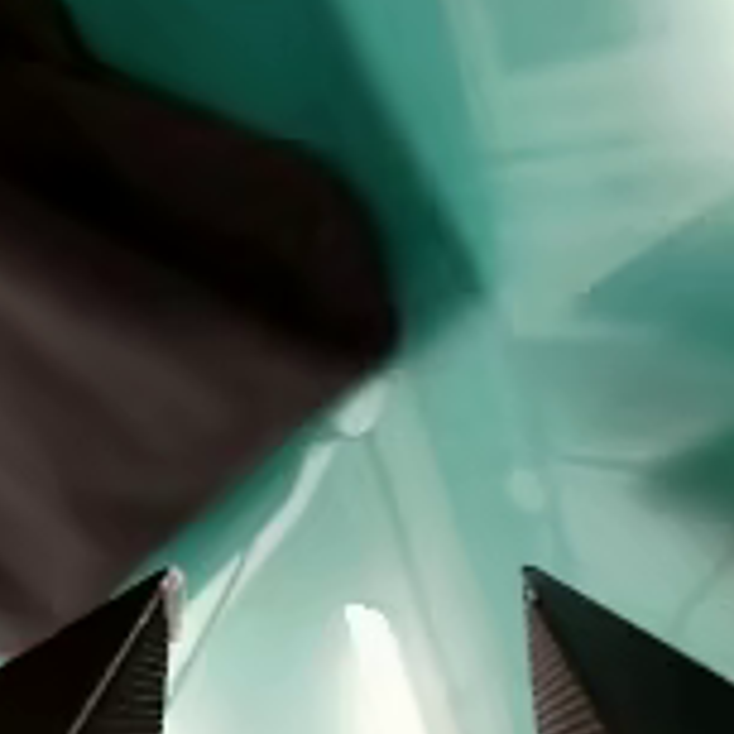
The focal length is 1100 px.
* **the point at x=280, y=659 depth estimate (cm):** 22
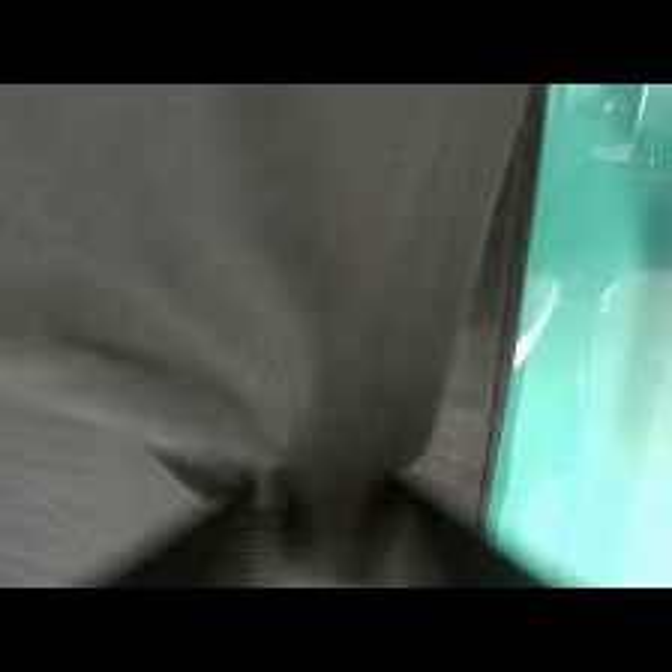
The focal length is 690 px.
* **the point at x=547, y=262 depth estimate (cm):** 18
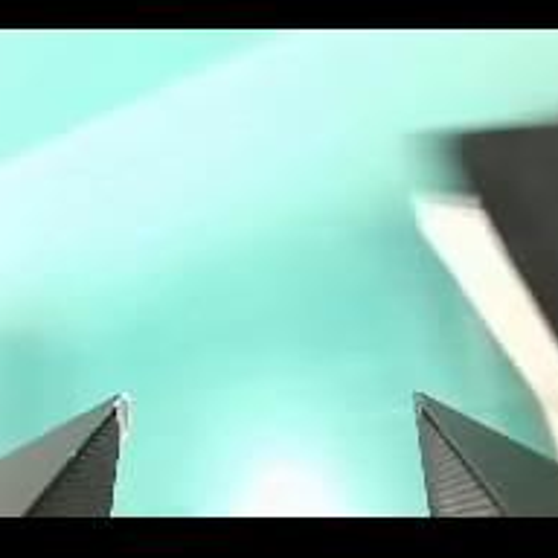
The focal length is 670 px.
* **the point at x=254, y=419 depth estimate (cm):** 48
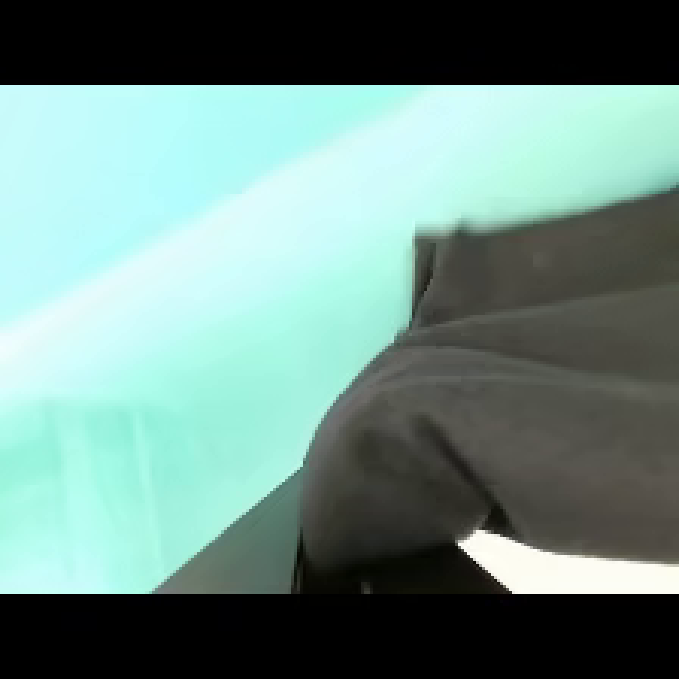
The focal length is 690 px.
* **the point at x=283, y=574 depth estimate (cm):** 11
